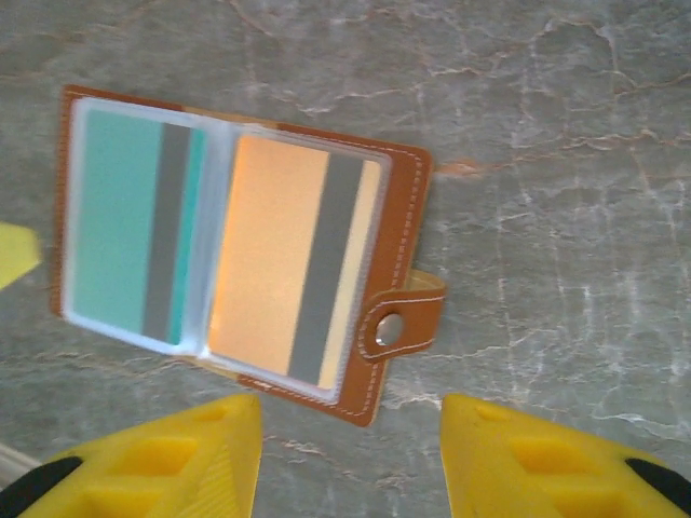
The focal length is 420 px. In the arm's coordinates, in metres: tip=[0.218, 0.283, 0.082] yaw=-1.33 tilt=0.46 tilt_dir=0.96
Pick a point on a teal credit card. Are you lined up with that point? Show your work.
Teal credit card: at (143, 164)
Where the gripper would land: (383, 366)
Error right in the image ≈ -0.101 m
Error up in the image ≈ 0.063 m
Image right, in the arm's axes = (cos(yaw), sin(yaw)) = (cos(-1.33), sin(-1.33)) = (0.238, -0.971)
Image up, in the arm's axes = (-sin(yaw), cos(yaw)) = (0.971, 0.238)
Move = error right · image right + error up · image up = -0.101 · (0.238, -0.971) + 0.063 · (0.971, 0.238) = (0.037, 0.113) m
New position = tip + move = (0.218, 0.283) + (0.037, 0.113) = (0.255, 0.396) m
Length of the move = √(0.037² + 0.113²) = 0.119 m
Lined up (within 0.02 m)? 0.119 ≥ 0.02, so no
